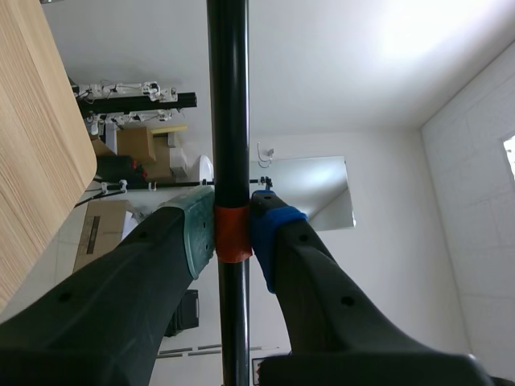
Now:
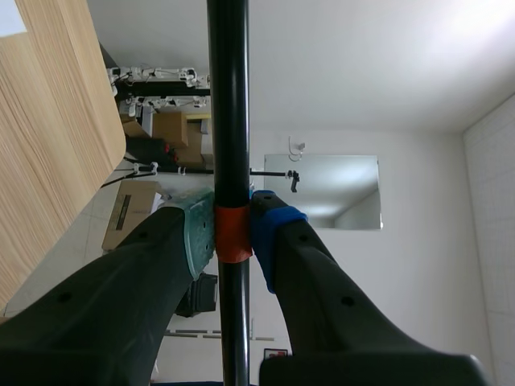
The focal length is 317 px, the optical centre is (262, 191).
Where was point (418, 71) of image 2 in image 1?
[374, 73]
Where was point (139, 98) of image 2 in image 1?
[101, 115]
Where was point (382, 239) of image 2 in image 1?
[356, 236]
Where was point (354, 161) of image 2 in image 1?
[322, 163]
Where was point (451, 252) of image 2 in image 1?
[421, 242]
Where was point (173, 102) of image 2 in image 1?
[137, 117]
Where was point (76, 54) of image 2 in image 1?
[38, 71]
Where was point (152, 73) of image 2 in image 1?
[113, 89]
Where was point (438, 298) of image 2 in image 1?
[414, 288]
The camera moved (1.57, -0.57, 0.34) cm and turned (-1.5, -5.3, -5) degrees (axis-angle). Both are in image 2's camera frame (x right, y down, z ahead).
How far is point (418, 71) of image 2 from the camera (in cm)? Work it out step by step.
In image 1: (374, 73)
Lens distortion: small
Corrected for the turn = (374, 73) rotated by (1.5, 5.3, 5) degrees = (420, 71)
Disparity in x = 420 − 418 = 2 px, too small to triangulate
Depth by eye ≈ 182.0 cm
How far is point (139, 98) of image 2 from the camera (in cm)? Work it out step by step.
In image 1: (101, 115)
Lens distortion: small
Corrected for the turn = (101, 115) rotated by (1.5, 5.3, 5) degrees = (143, 97)
Disparity in x = 143 − 139 = 4 px, too small to triangulate
Depth by eye ≈ 190.5 cm
